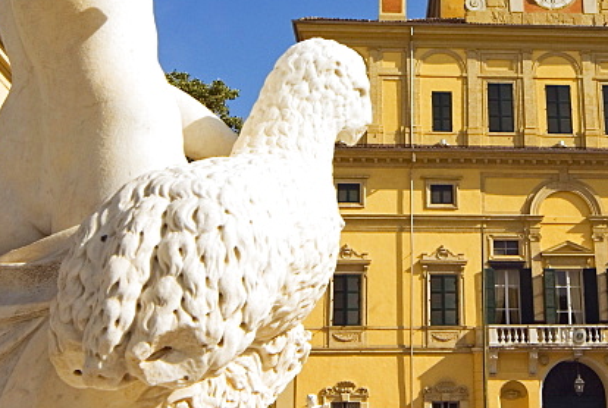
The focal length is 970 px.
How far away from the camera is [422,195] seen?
1060 inches

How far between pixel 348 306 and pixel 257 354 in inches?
967

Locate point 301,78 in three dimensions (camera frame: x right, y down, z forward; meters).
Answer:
(0.00, -0.29, 2.21)

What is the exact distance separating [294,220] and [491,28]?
88.6 feet

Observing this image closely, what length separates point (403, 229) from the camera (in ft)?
87.6

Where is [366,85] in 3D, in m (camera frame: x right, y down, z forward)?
(0.15, -0.28, 2.29)

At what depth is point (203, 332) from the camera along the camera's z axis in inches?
67.7

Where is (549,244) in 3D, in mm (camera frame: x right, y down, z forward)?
(6802, 1140, 26409)

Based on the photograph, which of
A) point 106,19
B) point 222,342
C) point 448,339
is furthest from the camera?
point 448,339

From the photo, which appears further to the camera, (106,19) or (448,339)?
(448,339)

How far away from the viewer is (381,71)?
28.0 m

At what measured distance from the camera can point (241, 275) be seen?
1757 mm

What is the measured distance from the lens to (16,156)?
7.58ft

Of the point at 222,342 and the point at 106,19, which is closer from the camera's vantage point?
the point at 222,342

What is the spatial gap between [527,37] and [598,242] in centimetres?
644

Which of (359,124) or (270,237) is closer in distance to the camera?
(270,237)

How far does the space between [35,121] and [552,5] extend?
92.0 ft

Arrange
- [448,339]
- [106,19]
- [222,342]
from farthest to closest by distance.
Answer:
[448,339] > [106,19] > [222,342]

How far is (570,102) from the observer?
27.8 metres

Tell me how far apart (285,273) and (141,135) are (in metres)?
0.54

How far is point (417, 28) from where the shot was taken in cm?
2805

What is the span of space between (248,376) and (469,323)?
2463 centimetres

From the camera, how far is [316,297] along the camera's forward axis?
6.55ft
